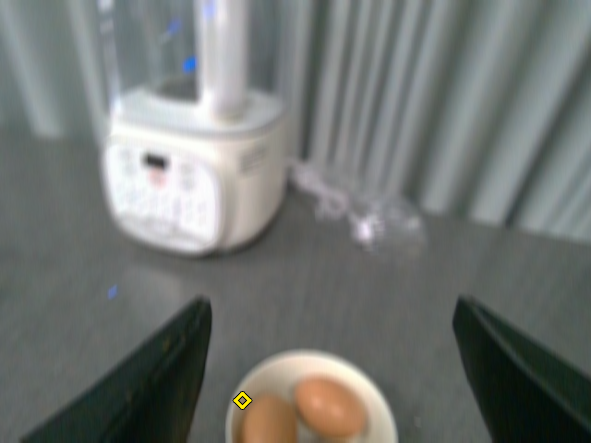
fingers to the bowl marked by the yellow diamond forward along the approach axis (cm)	9.3
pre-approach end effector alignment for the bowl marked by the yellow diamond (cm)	4.8 left, then 17.7 down
